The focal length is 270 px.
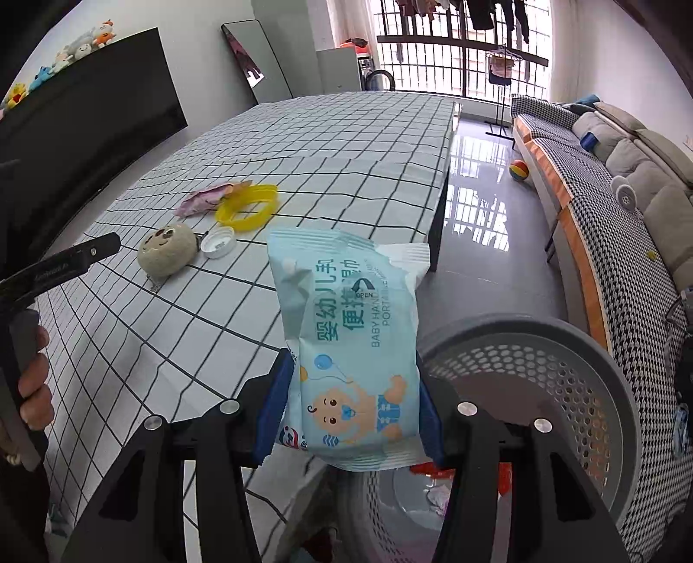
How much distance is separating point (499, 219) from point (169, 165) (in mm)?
1632

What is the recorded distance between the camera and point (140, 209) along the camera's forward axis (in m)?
0.398

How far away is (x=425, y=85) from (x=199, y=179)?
3756mm

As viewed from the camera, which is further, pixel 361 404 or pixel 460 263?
pixel 460 263

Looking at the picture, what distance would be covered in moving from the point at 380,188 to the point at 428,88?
3804 mm

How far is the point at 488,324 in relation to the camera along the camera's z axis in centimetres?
19.4

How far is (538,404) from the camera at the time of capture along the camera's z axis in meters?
0.230

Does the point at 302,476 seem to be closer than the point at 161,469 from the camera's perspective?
No

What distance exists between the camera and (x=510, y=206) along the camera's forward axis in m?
1.433

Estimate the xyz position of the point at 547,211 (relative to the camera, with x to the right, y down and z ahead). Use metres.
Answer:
(1.084, -0.444, 1.090)

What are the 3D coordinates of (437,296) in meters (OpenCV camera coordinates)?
(0.380, 0.012, 1.087)

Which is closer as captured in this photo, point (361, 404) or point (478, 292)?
point (361, 404)

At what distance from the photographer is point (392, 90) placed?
261.2 cm

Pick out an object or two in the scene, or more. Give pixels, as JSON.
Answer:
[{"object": "grey perforated bin", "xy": [598, 347]}, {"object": "checked sofa", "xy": [607, 225]}]

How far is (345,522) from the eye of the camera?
0.120 meters

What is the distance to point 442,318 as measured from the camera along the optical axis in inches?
40.12

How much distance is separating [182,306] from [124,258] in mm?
208

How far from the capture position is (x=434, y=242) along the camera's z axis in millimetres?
1040
